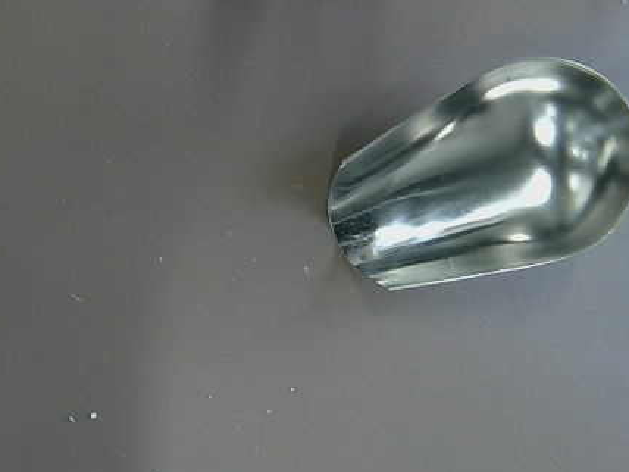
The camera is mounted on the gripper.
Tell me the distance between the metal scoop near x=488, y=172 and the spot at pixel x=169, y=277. 16.9 cm
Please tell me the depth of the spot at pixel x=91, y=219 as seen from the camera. 34.2 cm
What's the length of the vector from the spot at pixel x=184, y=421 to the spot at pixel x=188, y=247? 9.0 cm
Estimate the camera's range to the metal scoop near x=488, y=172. 34.1 cm
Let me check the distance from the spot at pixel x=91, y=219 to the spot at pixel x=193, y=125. 7.1 cm
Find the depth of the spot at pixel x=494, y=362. 37.1 cm
